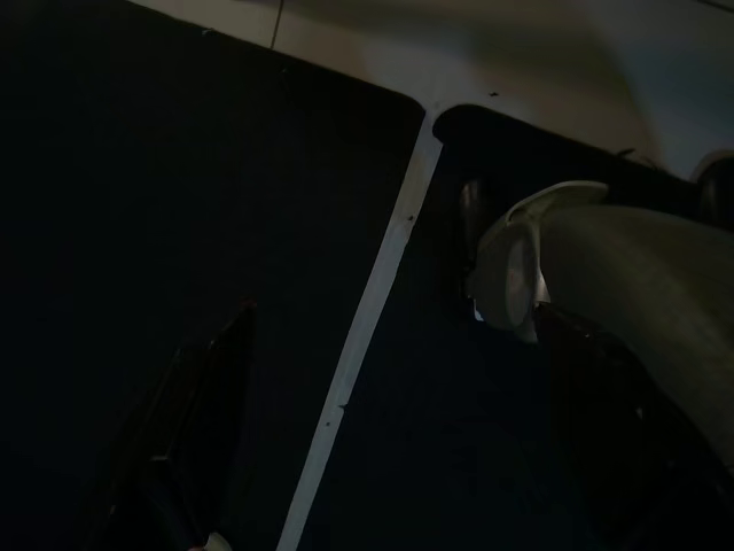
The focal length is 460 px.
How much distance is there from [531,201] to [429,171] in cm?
32.2

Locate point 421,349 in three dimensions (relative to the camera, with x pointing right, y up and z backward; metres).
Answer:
(0.070, -0.093, -0.587)

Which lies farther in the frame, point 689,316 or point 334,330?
point 334,330

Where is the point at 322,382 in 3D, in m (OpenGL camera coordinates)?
(-0.058, -0.142, -0.611)

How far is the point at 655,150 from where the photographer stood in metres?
0.535

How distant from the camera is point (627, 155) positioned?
1.771 feet

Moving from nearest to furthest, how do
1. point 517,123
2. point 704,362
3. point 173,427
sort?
1. point 173,427
2. point 704,362
3. point 517,123

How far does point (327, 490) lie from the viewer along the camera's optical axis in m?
0.631

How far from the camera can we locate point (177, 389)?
2.99 inches

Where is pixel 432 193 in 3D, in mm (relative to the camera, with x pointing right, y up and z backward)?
(82, 102, -564)

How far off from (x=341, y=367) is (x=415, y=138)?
12.14 inches

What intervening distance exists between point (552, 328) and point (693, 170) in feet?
1.877

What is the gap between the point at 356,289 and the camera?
585 mm

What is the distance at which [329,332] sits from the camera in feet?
1.955

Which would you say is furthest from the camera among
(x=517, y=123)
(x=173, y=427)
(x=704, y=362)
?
(x=517, y=123)

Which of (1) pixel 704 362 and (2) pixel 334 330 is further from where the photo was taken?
(2) pixel 334 330

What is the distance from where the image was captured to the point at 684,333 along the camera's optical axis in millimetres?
116

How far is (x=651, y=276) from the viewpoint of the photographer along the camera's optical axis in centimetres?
13.6

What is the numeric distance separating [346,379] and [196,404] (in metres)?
0.549

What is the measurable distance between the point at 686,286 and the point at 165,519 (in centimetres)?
13.8

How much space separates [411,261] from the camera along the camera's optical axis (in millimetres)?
566

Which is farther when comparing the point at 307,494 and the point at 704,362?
the point at 307,494

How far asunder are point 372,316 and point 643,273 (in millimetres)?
465
